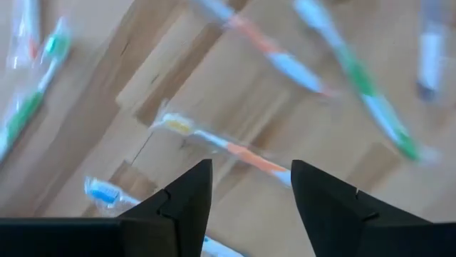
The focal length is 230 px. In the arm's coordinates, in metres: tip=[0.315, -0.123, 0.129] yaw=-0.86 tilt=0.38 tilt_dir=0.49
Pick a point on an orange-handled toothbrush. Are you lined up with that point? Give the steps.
Orange-handled toothbrush: at (235, 149)
Where the gripper would land: (229, 151)
Gap right in the picture ≈ 0.006 m
Gap up in the picture ≈ 0.001 m
Picture right, in the arm's axes = (cos(yaw), sin(yaw)) = (cos(-0.86), sin(-0.86)) = (0.652, -0.758)
Picture up, in the arm's axes = (-sin(yaw), cos(yaw)) = (0.758, 0.652)
Move = gap right × picture right + gap up × picture up = 0.006 × (0.652, -0.758) + 0.001 × (0.758, 0.652) = (0.005, -0.004) m
Target = tip + move = (0.315, -0.123) + (0.005, -0.004) = (0.320, -0.127) m
Distance to move = √(0.005² + (-0.004)²) = 0.006 m
Lined up (within 0.02 m)? 0.006 < 0.02, so yes
